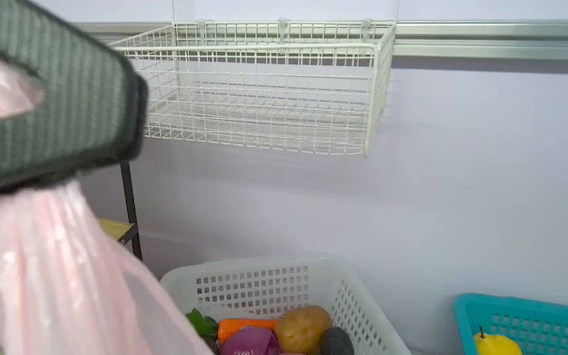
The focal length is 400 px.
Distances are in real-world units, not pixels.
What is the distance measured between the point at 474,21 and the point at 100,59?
448mm

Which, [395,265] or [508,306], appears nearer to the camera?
[508,306]

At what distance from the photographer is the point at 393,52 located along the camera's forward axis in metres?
0.447

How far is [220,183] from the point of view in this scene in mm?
597

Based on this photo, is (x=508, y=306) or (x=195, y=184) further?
(x=195, y=184)

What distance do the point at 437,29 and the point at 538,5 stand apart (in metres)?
0.087

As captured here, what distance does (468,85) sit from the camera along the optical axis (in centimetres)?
46.8

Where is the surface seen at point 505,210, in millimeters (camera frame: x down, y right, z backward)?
(39, 250, -505)

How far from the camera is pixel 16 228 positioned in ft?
0.199

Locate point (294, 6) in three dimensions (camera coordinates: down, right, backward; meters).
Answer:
(-0.179, 0.008, -0.477)

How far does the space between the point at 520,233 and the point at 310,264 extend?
0.251 metres

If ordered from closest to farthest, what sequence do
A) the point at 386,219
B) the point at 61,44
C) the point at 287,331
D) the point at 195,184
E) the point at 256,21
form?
the point at 61,44 < the point at 256,21 < the point at 287,331 < the point at 386,219 < the point at 195,184

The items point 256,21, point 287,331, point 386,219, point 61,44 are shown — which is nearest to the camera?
point 61,44

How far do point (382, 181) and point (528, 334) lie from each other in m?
0.241

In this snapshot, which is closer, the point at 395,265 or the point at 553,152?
the point at 553,152

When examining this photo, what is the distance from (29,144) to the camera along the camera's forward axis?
0.198ft

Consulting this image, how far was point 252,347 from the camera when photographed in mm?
470

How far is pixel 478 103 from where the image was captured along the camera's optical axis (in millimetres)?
472

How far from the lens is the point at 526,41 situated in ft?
1.392

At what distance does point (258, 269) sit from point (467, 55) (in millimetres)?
340

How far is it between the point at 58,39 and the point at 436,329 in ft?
2.030

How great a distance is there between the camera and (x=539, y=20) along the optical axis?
428 mm

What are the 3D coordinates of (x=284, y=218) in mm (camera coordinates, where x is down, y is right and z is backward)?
(57, -3, -589)
